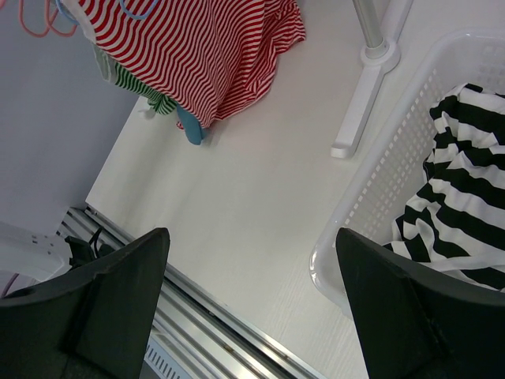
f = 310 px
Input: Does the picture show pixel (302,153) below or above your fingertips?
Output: above
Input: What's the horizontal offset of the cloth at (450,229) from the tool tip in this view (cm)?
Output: right 20.1 cm
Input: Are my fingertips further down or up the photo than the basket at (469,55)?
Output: down
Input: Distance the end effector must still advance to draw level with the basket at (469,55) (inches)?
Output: about 10.7 in
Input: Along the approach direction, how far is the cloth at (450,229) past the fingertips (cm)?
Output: about 9.2 cm
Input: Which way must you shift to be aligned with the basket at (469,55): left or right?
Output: right
